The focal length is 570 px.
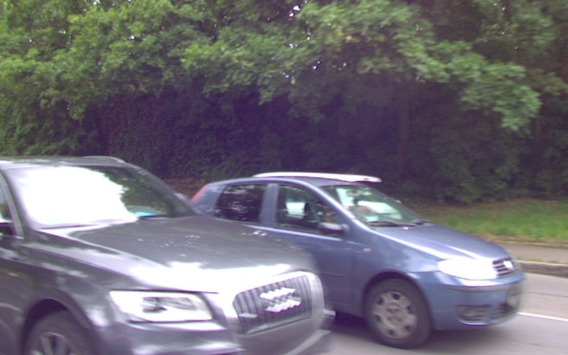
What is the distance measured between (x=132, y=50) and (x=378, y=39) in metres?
6.88

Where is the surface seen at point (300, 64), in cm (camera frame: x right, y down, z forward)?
(34, -238, 1241)

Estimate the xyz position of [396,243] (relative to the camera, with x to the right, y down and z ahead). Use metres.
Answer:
(0.98, 0.56, 5.17)

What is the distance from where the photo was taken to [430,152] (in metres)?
18.3

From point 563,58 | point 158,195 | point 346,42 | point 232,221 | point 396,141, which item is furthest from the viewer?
point 396,141

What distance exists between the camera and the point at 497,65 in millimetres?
11636

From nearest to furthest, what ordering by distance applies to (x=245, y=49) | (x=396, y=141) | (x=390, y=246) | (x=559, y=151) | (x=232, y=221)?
(x=232, y=221)
(x=390, y=246)
(x=245, y=49)
(x=559, y=151)
(x=396, y=141)

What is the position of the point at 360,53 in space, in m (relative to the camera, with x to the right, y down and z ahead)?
(1.74, -2.82, 13.48)

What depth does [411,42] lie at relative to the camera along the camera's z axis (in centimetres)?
1109

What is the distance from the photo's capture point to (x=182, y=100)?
825 inches

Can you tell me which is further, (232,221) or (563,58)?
(563,58)

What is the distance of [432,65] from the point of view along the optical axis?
35.2 feet

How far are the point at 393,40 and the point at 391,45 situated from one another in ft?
0.79

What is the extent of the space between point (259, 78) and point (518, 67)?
5286mm

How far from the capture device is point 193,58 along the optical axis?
52.3ft

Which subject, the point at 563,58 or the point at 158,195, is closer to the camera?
the point at 158,195

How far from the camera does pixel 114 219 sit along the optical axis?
199 inches

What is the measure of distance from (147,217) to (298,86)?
29.5 feet

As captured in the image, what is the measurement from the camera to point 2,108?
81.0ft

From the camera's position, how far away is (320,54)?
40.3 feet

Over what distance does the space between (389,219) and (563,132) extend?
47.8 feet

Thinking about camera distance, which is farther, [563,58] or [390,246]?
[563,58]

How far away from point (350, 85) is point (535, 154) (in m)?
8.80
